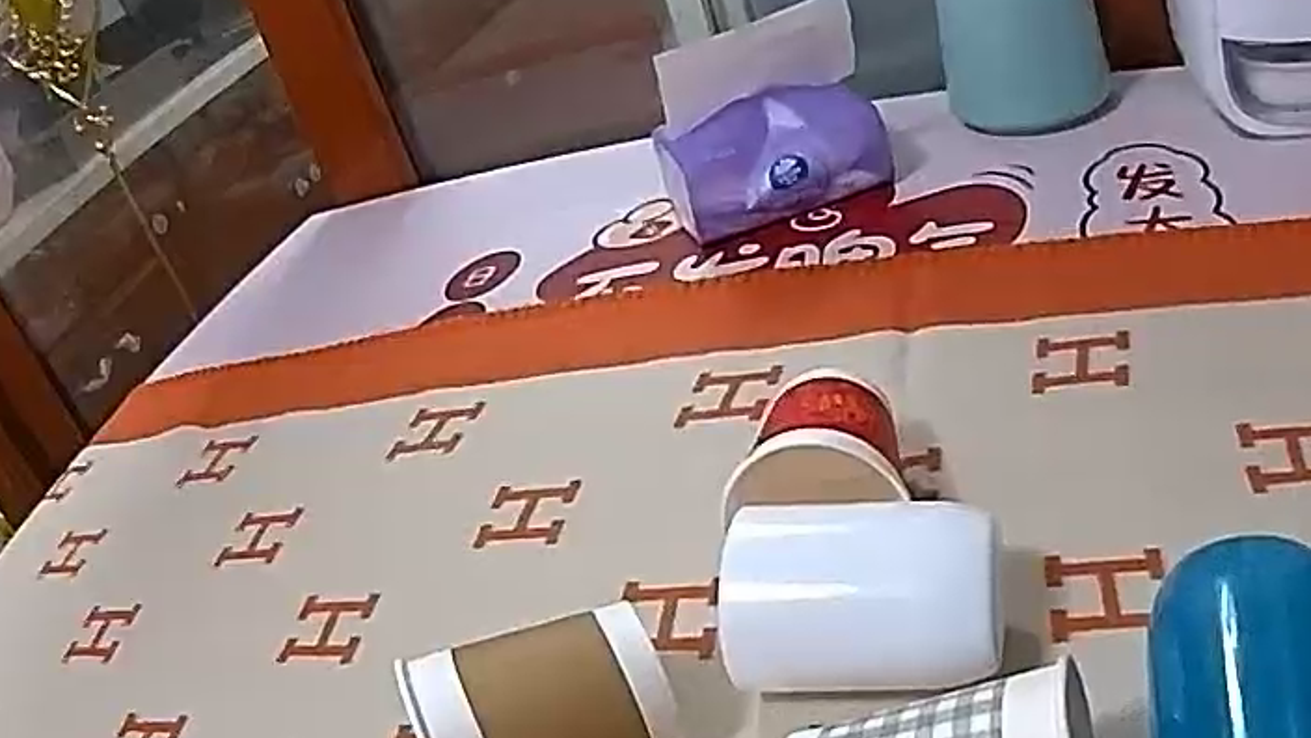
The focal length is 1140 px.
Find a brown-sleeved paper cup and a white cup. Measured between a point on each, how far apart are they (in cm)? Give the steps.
Brown-sleeved paper cup: pixel (540, 718), depth ≈ 35.9 cm
White cup: pixel (840, 599), depth ≈ 36.9 cm
Difference in the image plane ≈ 10.4 cm
Depth difference = 36.9 - 35.9 = 1.0 cm
Distance = sqrt(difference in the image plane^2 + depth difference^2) = sqrt(10.4^2 + 1.0^2) = 10.4 cm
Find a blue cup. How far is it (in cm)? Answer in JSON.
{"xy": [1265, 725], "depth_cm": 27.5}
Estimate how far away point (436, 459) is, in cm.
58.5
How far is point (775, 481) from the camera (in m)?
0.407
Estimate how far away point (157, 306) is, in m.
1.224
